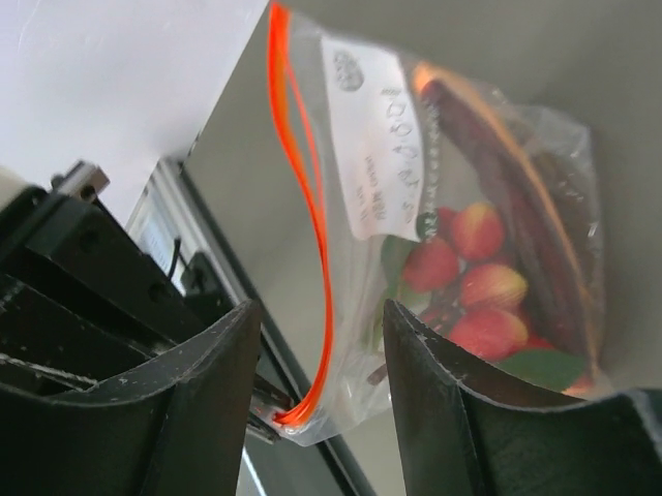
Comparing how far the spot at pixel (x=171, y=217) and the spot at pixel (x=114, y=473) are from the camera, the nearer is the spot at pixel (x=114, y=473).
The scene depth at the spot at pixel (x=644, y=400) is three centimetres.
The segment joining the spot at pixel (x=114, y=473) and the spot at pixel (x=644, y=400) has a length of six centimetres.
